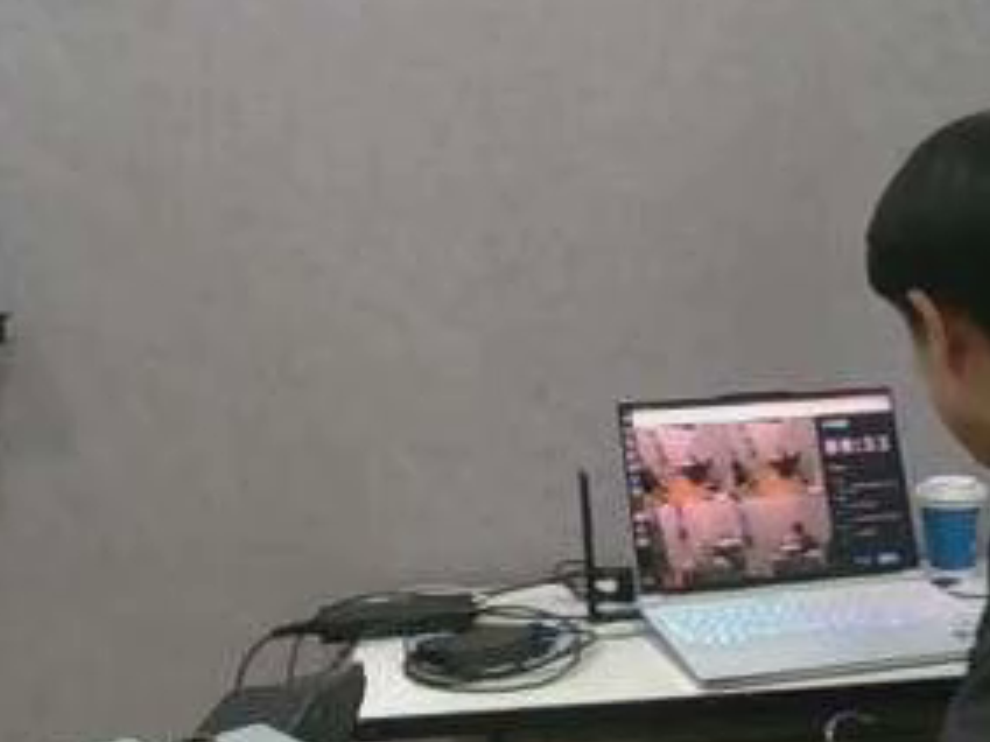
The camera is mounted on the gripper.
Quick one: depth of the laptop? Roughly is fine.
1.3 m
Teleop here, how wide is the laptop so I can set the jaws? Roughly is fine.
0.3 m
